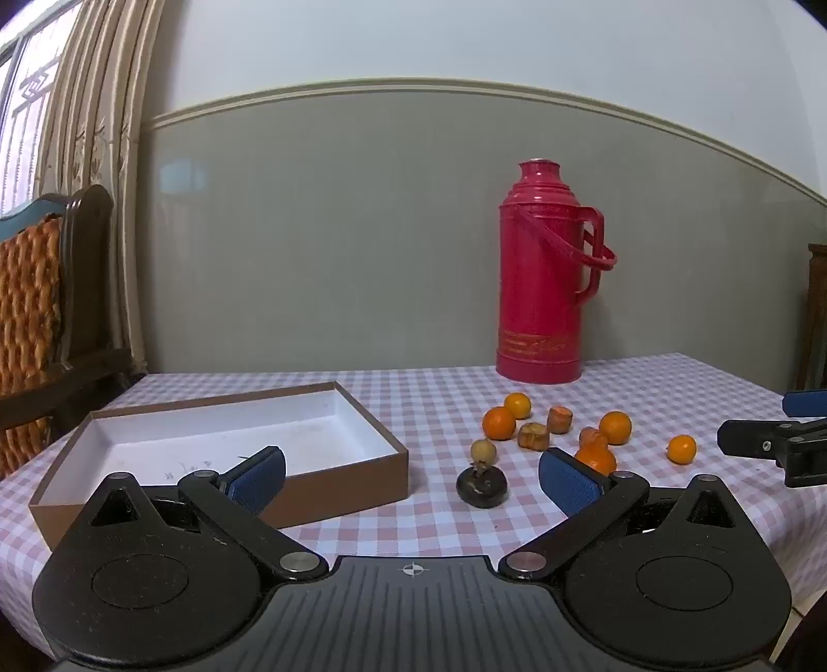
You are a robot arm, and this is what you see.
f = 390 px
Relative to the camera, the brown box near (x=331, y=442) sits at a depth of 16.6 inches.
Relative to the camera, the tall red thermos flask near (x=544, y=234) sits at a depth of 20.7 inches.
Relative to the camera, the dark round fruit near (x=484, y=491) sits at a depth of 11.6 inches.
